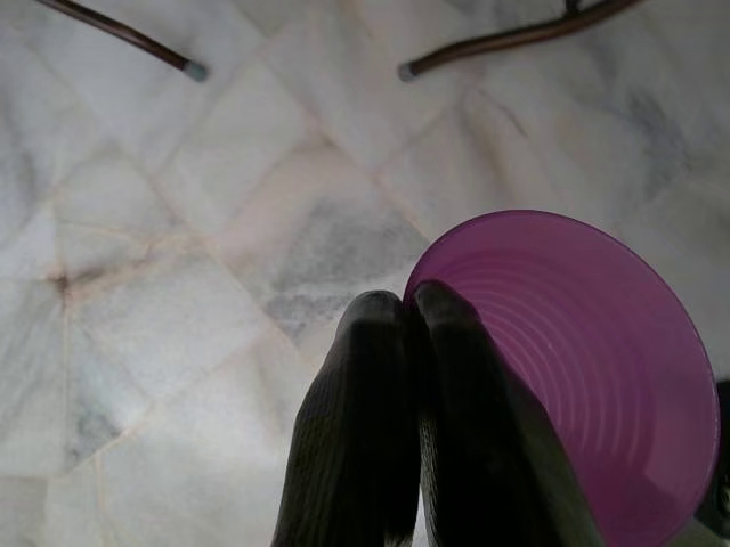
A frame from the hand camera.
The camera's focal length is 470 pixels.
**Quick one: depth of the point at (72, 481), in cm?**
About 75.8 cm.

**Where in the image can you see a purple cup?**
(570, 377)

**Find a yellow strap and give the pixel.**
Not in the image.

